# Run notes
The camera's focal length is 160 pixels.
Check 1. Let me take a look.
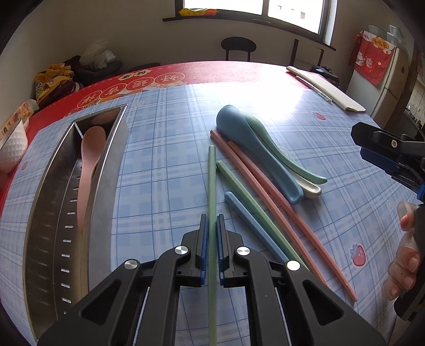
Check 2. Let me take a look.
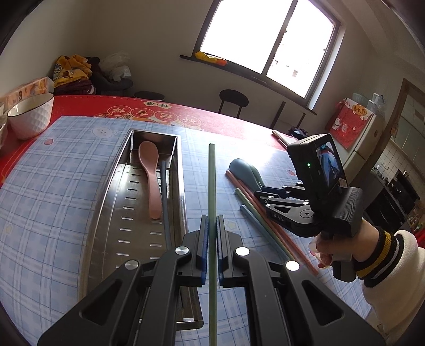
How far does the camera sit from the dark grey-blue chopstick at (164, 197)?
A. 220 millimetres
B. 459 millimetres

A

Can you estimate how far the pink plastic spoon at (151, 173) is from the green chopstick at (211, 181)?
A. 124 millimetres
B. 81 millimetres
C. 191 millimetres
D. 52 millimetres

A

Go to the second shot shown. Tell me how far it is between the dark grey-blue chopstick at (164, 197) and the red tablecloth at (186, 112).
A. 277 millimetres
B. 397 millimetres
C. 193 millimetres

B

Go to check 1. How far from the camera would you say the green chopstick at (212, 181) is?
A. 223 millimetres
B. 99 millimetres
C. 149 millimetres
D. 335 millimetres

C

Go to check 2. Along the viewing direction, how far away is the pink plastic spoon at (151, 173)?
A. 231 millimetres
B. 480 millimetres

A

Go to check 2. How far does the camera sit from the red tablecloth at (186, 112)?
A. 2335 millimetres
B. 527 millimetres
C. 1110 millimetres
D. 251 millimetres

B

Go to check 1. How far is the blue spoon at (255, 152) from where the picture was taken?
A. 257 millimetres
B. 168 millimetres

B

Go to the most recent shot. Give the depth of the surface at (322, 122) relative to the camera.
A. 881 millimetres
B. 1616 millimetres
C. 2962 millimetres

B

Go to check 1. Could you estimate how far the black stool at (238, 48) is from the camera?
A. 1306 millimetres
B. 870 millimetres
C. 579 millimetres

B

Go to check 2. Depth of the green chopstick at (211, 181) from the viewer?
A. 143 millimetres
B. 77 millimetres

A

